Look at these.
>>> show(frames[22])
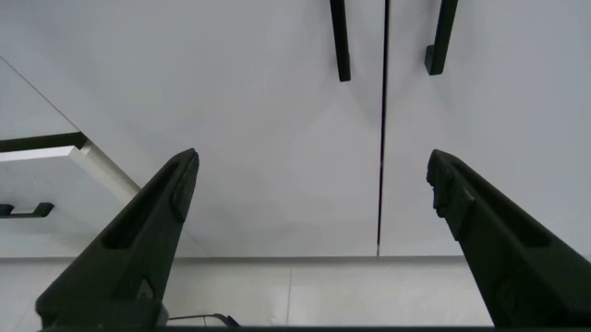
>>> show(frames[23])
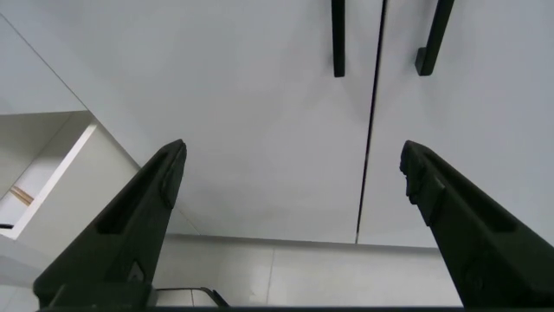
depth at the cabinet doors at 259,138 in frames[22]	38.3 centimeters
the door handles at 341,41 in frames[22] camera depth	25.6 centimeters
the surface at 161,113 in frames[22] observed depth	36.0 centimeters
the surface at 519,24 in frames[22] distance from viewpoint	25.9 centimeters
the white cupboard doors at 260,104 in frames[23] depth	35.2 centimeters
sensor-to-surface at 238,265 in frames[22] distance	79.6 centimeters
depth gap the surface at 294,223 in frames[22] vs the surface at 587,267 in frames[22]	48.0 centimeters
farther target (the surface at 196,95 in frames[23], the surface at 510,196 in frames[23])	the surface at 510,196 in frames[23]
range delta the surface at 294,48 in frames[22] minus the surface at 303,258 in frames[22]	-49.1 centimeters
